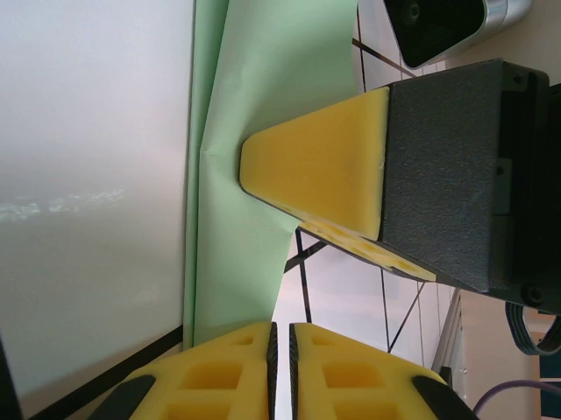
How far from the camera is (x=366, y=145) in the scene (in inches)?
3.03

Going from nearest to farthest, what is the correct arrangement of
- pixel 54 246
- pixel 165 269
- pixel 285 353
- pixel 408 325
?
pixel 54 246, pixel 165 269, pixel 285 353, pixel 408 325

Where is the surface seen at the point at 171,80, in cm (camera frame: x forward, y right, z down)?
(8.7, -2.7, -3.3)

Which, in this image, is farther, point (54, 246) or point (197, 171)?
point (197, 171)

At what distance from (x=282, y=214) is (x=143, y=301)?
0.048m

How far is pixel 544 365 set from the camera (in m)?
0.558

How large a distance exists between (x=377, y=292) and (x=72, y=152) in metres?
0.195

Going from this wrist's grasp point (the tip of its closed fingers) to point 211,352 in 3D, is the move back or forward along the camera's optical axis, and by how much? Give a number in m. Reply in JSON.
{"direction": "back", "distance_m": 0.020}

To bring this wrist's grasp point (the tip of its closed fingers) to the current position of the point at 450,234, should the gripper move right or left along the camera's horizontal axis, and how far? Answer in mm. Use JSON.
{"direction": "right", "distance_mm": 37}

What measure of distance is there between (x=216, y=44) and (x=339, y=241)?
0.070 meters

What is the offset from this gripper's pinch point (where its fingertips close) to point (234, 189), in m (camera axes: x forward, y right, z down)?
(0.005, -0.014, -0.041)

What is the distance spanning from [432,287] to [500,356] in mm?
345

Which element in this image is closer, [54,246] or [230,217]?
[54,246]

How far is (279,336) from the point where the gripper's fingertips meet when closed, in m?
0.034

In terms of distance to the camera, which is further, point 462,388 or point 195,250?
point 462,388

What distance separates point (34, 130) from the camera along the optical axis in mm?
61

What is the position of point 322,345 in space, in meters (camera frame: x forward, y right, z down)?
(0.077, 0.010, 0.030)

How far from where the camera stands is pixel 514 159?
0.303 feet

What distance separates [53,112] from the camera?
0.064m

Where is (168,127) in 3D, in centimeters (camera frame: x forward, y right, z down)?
(8.6, -2.8, -2.1)

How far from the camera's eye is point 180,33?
0.090 m

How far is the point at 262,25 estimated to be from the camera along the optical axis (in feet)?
0.325

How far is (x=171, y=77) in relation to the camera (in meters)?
0.087

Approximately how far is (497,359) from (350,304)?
22.68 inches

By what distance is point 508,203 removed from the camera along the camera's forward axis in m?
0.090

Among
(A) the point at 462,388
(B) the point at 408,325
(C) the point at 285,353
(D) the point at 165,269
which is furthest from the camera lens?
(A) the point at 462,388
